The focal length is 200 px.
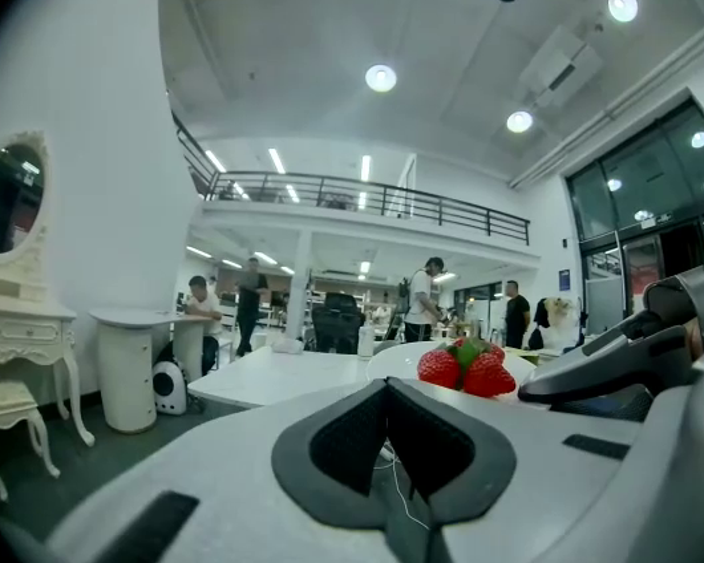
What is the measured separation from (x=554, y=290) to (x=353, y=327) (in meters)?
4.71

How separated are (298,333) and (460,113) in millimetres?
5994

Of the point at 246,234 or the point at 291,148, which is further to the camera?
the point at 291,148

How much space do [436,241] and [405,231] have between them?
67.3cm

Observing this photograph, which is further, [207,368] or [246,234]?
[246,234]

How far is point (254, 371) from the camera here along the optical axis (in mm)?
724

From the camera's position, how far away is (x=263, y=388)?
0.58 metres

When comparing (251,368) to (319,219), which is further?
(319,219)

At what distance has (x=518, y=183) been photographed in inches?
161.78

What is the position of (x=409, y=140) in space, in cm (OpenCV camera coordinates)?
(133.0, -349.5, 417.8)

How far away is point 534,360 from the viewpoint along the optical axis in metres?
1.24

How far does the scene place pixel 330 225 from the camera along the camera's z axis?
3.80 meters

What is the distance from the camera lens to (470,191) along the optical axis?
14.038ft

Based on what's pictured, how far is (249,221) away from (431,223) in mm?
3846

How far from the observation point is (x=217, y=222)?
3.84m

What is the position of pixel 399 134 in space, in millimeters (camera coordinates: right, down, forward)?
(1060, -3602, 4155)

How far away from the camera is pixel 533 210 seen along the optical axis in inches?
154.58

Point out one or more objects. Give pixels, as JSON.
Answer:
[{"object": "strawberries", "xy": [473, 371]}]
